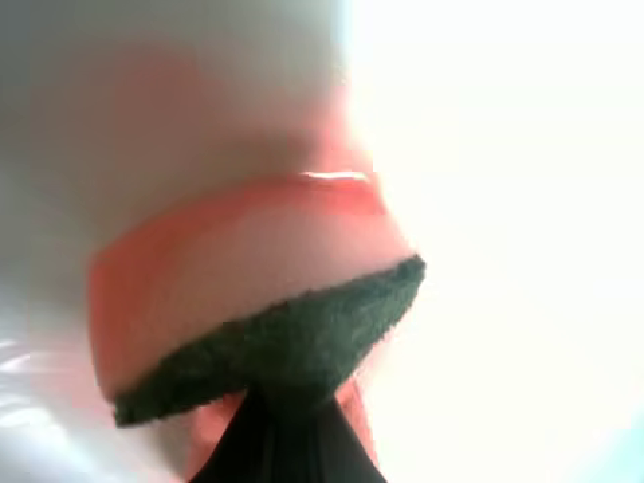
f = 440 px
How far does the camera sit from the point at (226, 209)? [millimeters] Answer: About 83 mm
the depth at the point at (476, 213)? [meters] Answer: About 0.095 m
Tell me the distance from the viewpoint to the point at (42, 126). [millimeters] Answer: About 69 mm
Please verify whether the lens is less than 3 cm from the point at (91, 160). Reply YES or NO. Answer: NO
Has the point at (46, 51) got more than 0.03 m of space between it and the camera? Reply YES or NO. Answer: YES
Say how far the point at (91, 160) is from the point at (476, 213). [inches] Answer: About 3.0 in
